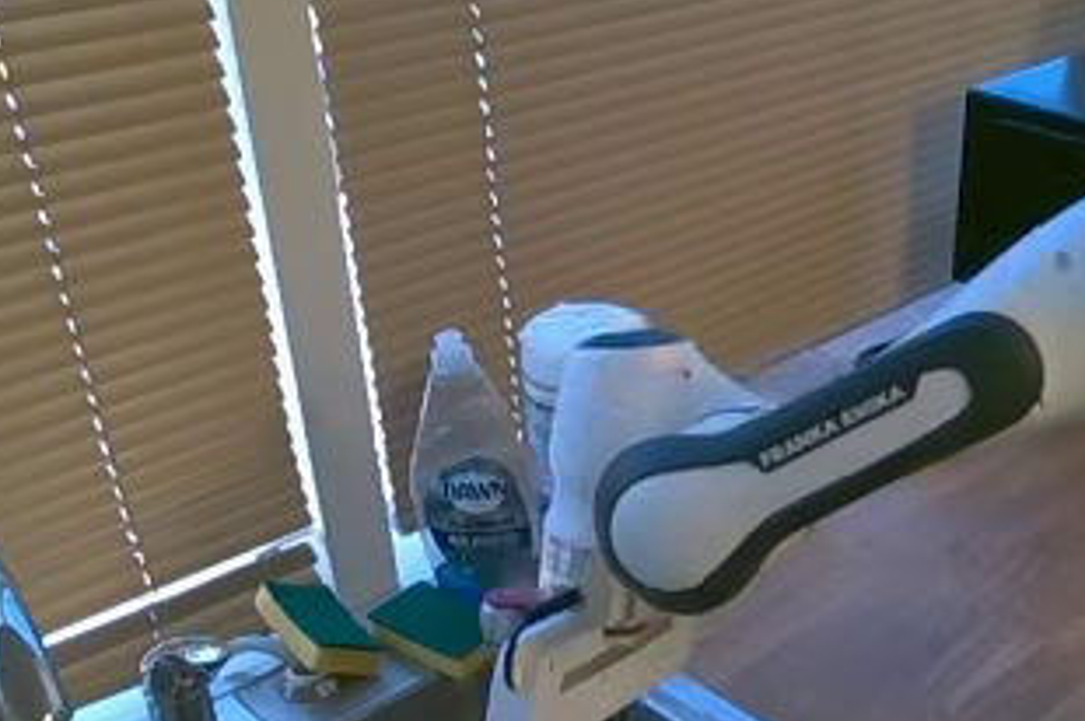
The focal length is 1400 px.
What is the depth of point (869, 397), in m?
0.720
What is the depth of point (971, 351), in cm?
70.7
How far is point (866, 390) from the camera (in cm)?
72.1
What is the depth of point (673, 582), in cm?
75.9
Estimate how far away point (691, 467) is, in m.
0.748
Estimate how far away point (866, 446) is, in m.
0.725
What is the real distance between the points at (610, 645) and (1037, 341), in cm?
35.5
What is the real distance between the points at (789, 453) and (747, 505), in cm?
3.6
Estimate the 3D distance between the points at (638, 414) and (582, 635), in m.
0.144
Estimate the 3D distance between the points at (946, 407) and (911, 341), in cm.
4.0
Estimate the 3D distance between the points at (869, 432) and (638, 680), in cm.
31.0
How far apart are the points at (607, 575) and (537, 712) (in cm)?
9.4
